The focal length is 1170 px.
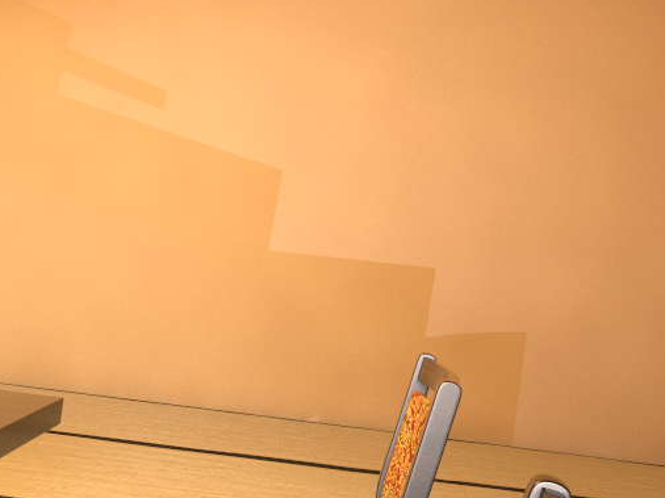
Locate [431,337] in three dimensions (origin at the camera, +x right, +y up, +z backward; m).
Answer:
(0.41, -0.36, -4.86)

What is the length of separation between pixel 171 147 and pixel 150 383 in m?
0.98

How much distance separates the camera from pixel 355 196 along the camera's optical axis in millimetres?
4873

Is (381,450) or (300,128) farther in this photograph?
(300,128)

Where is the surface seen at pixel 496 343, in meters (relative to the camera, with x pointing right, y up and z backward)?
(0.68, -0.39, -4.86)

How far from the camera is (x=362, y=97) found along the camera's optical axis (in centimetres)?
488

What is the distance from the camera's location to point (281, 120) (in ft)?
16.0

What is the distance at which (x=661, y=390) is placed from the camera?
15.9ft

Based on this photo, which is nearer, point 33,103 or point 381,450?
point 381,450

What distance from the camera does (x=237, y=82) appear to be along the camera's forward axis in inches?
192

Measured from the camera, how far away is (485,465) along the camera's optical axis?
429cm

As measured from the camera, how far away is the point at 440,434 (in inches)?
61.6

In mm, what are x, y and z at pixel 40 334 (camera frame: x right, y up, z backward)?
(-1208, -351, -4888)

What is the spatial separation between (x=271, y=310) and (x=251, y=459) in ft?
3.64

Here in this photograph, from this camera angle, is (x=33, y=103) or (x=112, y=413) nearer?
(x=112, y=413)

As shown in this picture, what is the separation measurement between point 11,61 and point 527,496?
4.39 metres

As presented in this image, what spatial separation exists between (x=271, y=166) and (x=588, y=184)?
133 cm

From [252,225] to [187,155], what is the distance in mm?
402

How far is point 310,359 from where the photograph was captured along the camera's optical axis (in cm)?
487

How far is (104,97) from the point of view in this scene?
4.89 metres

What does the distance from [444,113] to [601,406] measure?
54.5 inches
